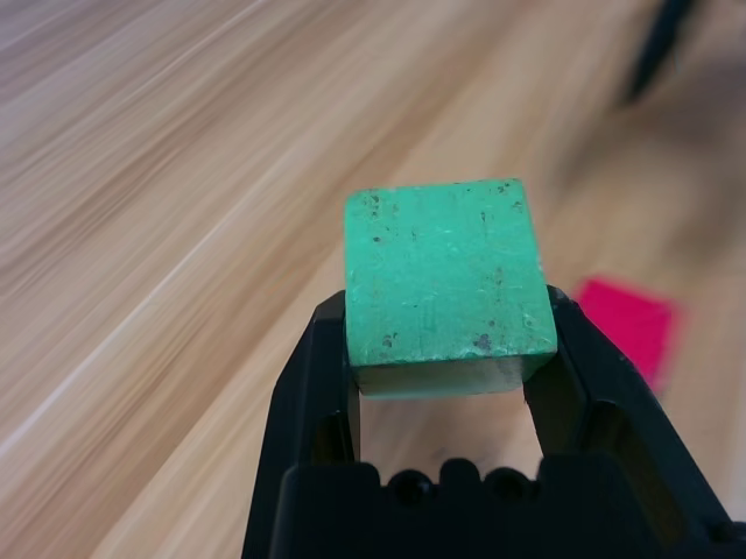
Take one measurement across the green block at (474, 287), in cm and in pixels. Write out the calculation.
Actual span ≈ 3.9 cm
Edge pixels: (345, 298), (545, 282)
Span in the image = √((545 − 345)² + (298 − 282)²) = 201 px
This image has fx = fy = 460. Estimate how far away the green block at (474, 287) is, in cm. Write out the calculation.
Depth = focal length × actual span / span in the image = 460 × 3.9 / 201 = 8.9 cm
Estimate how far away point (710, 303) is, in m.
0.227
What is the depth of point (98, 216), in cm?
33.4
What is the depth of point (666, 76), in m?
0.330
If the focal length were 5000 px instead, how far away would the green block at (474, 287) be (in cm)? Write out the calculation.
Depth = focal length × actual span / span in the image = 5000 × 3.9 / 201 = 97.0 cm
